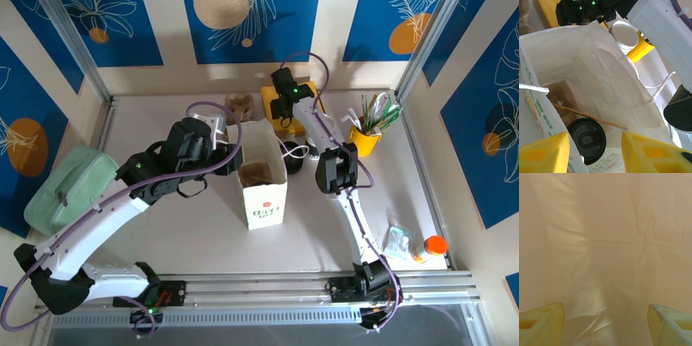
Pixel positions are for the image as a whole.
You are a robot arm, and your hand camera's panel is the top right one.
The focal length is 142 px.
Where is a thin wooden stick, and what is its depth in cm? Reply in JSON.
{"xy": [589, 117], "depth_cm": 30.2}
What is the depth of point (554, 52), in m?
0.229
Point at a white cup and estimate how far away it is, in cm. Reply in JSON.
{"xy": [624, 35], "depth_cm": 38.8}
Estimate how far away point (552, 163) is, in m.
0.060
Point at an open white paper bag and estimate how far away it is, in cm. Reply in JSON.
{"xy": [597, 68], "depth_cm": 25.5}
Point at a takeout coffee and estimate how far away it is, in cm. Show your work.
Position in the image: (586, 141)
Opposite edges: (580, 118), (599, 158)
Size in the image = √((599 - 580)² + (158 - 118)²) = 44 px
True size ≈ 8.3 cm
Distance = focal length × true size / size in the image = 142 × 8.3 / 44 = 26.8 cm
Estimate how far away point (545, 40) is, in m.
0.186
